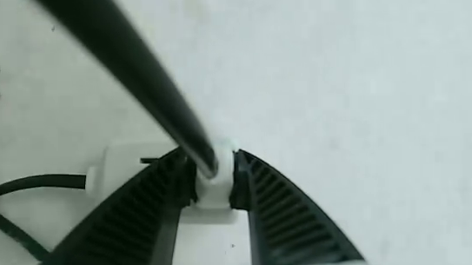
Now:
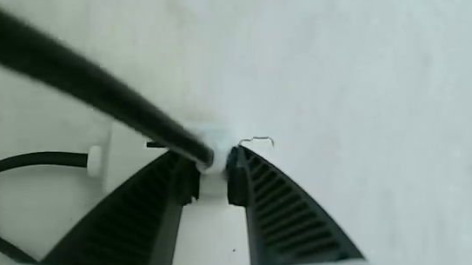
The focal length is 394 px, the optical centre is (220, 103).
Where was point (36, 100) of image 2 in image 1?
[54, 82]
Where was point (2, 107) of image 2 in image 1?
[18, 86]
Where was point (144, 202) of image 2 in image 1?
on the gripper
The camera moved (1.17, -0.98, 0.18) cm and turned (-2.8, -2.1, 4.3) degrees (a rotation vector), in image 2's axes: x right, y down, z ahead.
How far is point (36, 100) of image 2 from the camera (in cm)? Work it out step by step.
Same point in image 1: (54, 82)
Lens distortion: small
With the camera's turn undone = (54, 82) rotated by (2.8, 2.1, -4.3) degrees = (68, 75)
Disparity in x = 68 − 36 = 32 px
Pixels from centre = 68 − 220 = -152 px
Depth = (focal length × move right − pixels from centre × move ahead) / disparity = (394 × 1.17 − (-152) × 0.18) / 32 = (460.98 − (-27.36)) / 32 = 488.34 / 32 = 15.3 cm
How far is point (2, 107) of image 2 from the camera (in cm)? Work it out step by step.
Same point in image 1: (18, 86)
Lens distortion: small
With the camera's turn undone = (18, 86) rotated by (2.8, 2.1, -4.3) degrees = (34, 82)
Disparity in x = 34 − 2 = 32 px
Pixels from centre = 34 − 220 = -186 px
Depth = (focal length × move right − pixels from centre × move ahead) / disparity = (394 × 1.17 − (-186) × 0.18) / 32 = (460.98 − (-33.48)) / 32 = 494.46 / 32 = 15.5 cm
